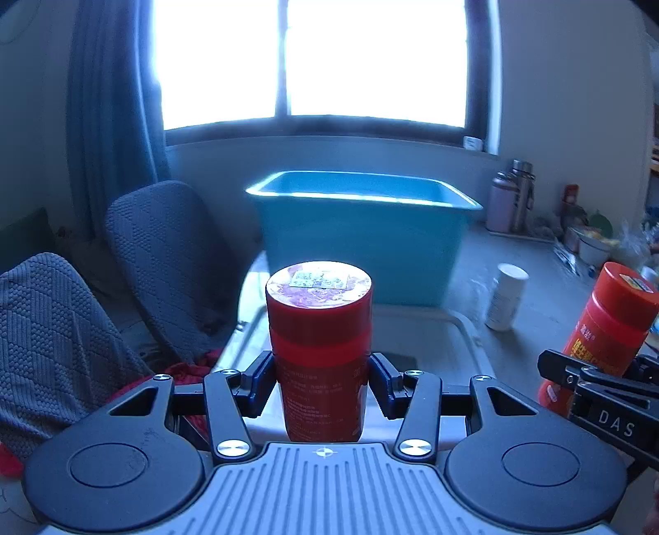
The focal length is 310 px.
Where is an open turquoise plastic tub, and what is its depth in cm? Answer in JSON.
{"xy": [363, 243], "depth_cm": 41.0}
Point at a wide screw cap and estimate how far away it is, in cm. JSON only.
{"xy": [319, 321], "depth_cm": 10.9}
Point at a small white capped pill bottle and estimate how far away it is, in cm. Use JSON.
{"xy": [505, 296], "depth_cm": 40.4}
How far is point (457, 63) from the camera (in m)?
0.87
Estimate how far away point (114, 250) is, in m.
0.64
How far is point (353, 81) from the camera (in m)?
0.96
